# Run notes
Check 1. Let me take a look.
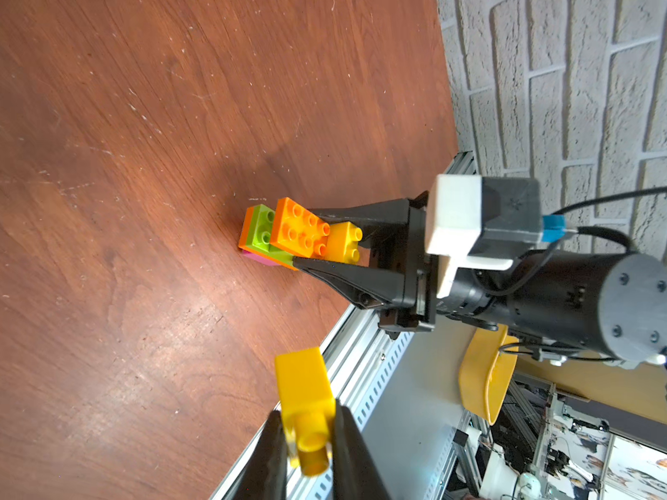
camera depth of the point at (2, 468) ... 14.3 cm.
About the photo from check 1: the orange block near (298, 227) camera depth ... 20.0 cm.
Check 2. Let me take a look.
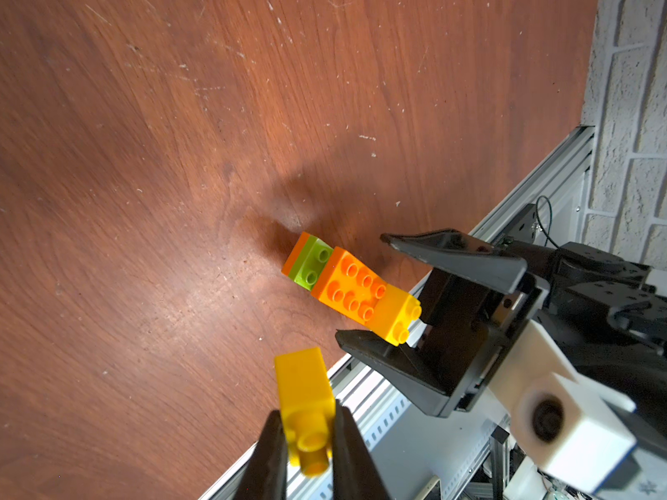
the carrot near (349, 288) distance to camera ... 17.7 cm.
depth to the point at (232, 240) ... 19.2 cm.
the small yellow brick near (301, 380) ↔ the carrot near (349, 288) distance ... 10.4 cm.
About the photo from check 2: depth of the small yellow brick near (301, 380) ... 7.6 cm.
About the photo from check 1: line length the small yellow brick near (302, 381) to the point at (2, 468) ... 21.2 cm.
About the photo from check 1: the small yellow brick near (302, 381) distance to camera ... 7.7 cm.
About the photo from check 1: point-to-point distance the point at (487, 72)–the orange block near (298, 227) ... 49.1 cm.
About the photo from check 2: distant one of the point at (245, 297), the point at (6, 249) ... The point at (245, 297).
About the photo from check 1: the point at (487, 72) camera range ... 50.4 cm.
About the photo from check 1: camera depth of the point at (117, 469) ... 18.5 cm.
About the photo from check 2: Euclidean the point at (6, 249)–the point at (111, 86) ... 9.2 cm.
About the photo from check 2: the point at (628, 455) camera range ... 11.9 cm.
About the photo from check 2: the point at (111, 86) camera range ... 13.5 cm.
